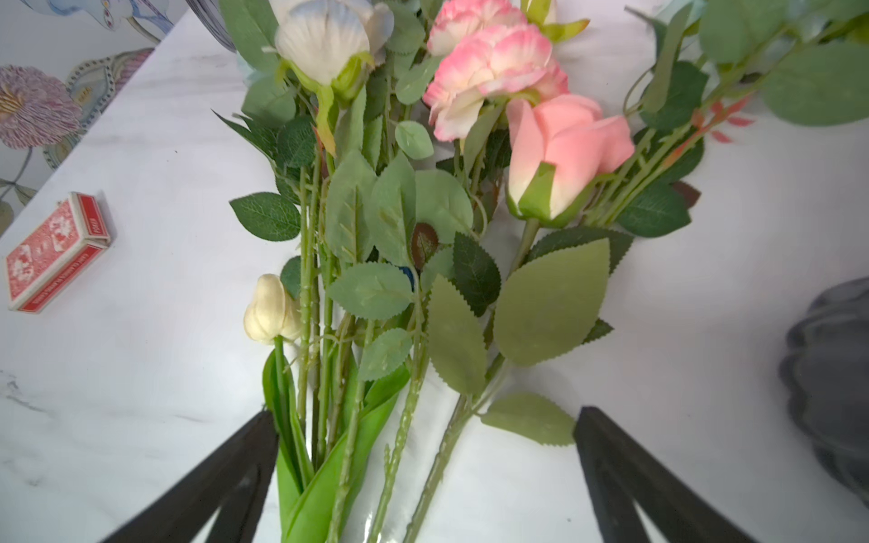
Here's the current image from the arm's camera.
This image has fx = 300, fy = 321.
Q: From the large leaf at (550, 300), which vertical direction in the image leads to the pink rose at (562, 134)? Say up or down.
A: up
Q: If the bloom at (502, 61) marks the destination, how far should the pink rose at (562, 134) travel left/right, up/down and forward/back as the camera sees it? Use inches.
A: 1.1 left, 1.4 up, 0.2 forward
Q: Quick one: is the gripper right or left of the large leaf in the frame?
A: left
